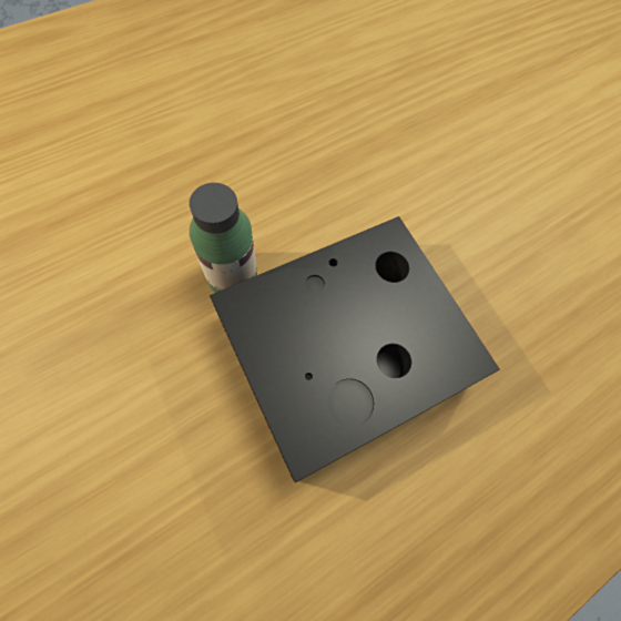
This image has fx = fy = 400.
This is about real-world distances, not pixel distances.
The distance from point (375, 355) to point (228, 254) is 12 centimeters.
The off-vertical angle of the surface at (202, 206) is 90°.
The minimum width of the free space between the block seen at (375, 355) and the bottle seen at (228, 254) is 1 centimeter.
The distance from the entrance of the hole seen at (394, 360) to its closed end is 3 centimeters.
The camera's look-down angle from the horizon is 69°.
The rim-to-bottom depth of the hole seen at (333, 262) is 1 centimeter.
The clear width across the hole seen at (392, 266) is 3 centimeters.
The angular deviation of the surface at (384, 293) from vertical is 90°.
